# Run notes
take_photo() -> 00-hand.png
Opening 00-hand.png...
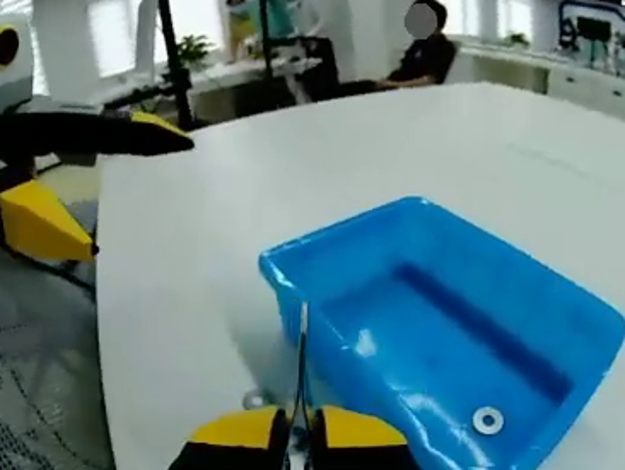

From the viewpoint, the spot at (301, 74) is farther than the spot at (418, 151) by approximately 170.2 centimetres.
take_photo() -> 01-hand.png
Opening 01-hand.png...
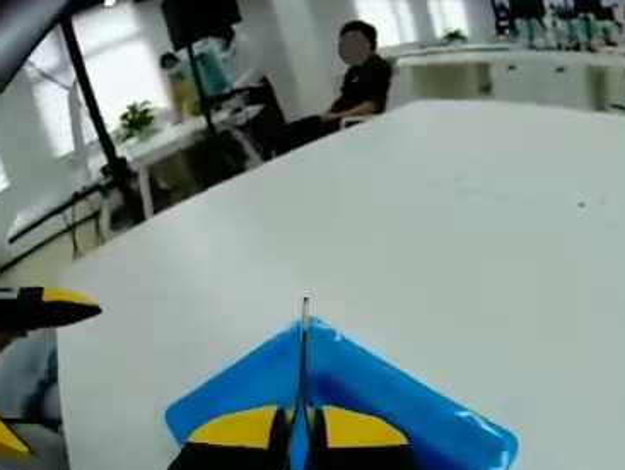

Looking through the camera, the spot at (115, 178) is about 81.0 centimetres away.
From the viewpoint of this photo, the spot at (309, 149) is 86.1 centimetres away.
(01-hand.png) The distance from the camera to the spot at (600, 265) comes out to 26.9 centimetres.
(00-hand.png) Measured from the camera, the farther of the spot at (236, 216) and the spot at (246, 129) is the spot at (246, 129).
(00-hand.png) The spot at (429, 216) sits 22.5 centimetres from the camera.
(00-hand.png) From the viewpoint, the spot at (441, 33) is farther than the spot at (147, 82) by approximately 108.6 centimetres.
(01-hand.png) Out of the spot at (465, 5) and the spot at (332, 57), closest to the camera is the spot at (332, 57).
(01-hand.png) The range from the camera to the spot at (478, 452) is 14.2 centimetres.
